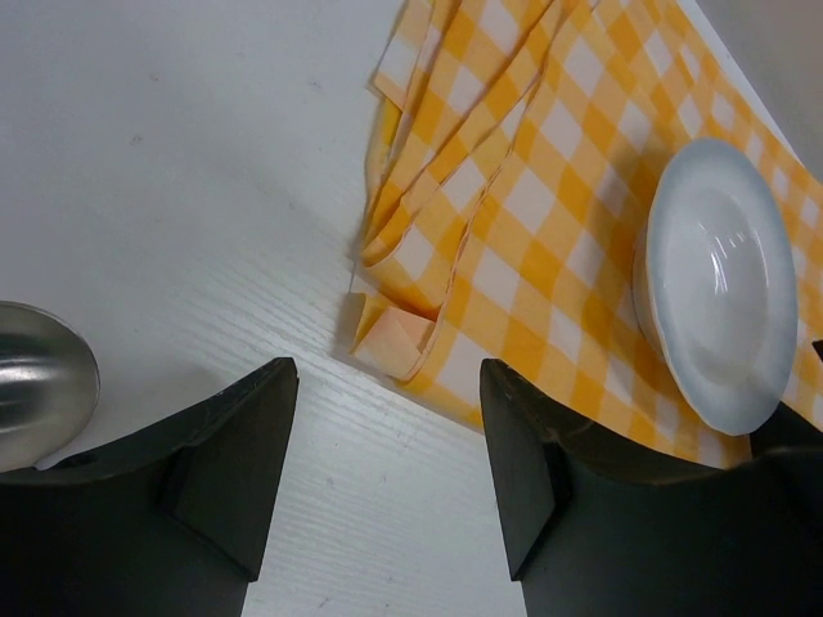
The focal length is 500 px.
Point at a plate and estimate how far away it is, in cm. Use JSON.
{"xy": [715, 286], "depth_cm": 34.8}
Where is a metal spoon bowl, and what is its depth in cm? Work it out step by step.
Position in the image: (49, 375)
Endpoints: (49, 314), (49, 453)
Size in the image = 453 - 314 = 139 px
Real size: about 4.1 cm
Distance from the camera = focal length * real size / size in the image = 500 * 4.1 / 139 = 14.7 cm
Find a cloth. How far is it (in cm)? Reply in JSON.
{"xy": [535, 118], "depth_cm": 26.4}
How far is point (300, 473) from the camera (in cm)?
19.2
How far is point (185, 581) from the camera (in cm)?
7.6
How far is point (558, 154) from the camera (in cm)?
27.3
